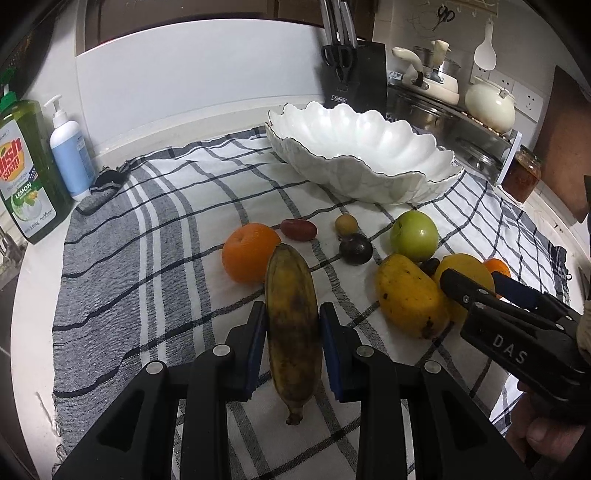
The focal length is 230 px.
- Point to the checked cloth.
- [166, 259]
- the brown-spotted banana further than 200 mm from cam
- nope
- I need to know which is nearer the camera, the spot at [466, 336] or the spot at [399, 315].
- Depth-wise, of the spot at [466, 336] and the spot at [399, 315], the nearer is the spot at [466, 336].
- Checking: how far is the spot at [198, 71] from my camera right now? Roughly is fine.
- Relative to the camera, the spot at [198, 71] sits at a depth of 290 mm.
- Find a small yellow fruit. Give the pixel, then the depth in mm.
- [346, 223], 209 mm
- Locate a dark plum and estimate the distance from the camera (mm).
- [355, 249], 187 mm
